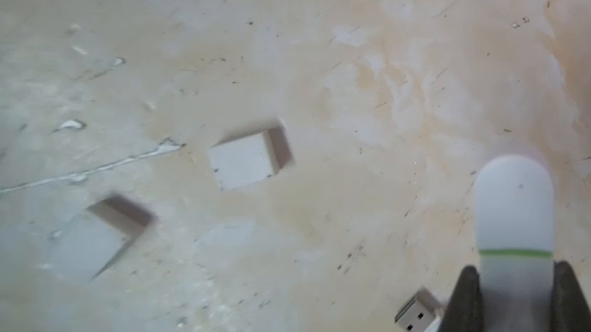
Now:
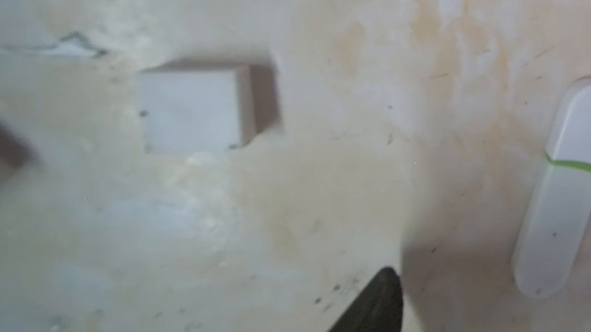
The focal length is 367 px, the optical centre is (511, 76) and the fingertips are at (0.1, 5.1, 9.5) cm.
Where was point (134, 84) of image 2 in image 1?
[208, 155]
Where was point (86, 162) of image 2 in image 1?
[185, 211]
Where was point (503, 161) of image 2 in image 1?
[435, 145]
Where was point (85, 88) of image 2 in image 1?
[178, 167]
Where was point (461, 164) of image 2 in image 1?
[409, 154]
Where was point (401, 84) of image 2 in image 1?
[359, 115]
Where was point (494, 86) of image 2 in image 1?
[416, 101]
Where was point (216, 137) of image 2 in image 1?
[259, 173]
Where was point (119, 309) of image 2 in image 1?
[217, 302]
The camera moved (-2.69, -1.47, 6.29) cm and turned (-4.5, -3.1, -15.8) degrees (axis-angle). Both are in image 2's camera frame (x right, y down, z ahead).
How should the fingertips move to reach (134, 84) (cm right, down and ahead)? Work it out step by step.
Same point in image 1: (208, 155)
Lens distortion: small
Corrected for the turn = (208, 155) rotated by (4.5, 3.1, 15.8) degrees = (236, 45)
Shift in x = 236 - 134 = 102 px
Pixels from centre = 236 - 511 = -275 px
Depth = (focal length * move right - pixels from centre * move ahead) / shift = (367 * (-2.69) - (-275) * 6.29) / 102 = (-987.23 - (-1729.75)) / 102 = 742.52 / 102 = 7.3 cm
Right of the camera = (x - centre x) * depth / focal length = (134 - 511) * 7.3 / 367 = -7.5 cm
Down from the camera = (y - centre y) * depth / focal length = (84 - 76) * 7.3 / 367 = 0.2 cm
From the fingertips = (right, down, depth) - fingertips = (-7.5, 0.2, 7.3) - (0.1, 5.1, 9.5) = (-7.6, -4.9, -2.2) cm
Would the fingertips close on that exact spot? no
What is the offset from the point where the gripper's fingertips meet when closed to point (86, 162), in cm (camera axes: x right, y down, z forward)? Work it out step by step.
Same point in image 1: (185, 211)
Lens distortion: small
Corrected for the turn = (185, 211) rotated by (4.5, 3.1, 15.8) degrees = (205, 90)
Shift in x = 205 - 86 = 119 px
Pixels from centre = 205 - 511 = -306 px
Depth = (focal length * move right - pixels from centre * move ahead) / shift = (367 * (-2.69) - (-306) * 6.29) / 119 = (-987.23 - (-1924.74)) / 119 = 937.51 / 119 = 7.9 cm
Right of the camera = (x - centre x) * depth / focal length = (86 - 511) * 7.9 / 367 = -9.1 cm
Down from the camera = (y - centre y) * depth / focal length = (162 - 76) * 7.9 / 367 = 1.9 cm
From the fingertips = (right, down, depth) - fingertips = (-9.1, 1.9, 7.9) - (0.1, 5.1, 9.5) = (-9.2, -3.2, -1.6) cm
Would the fingertips close on that exact spot? no
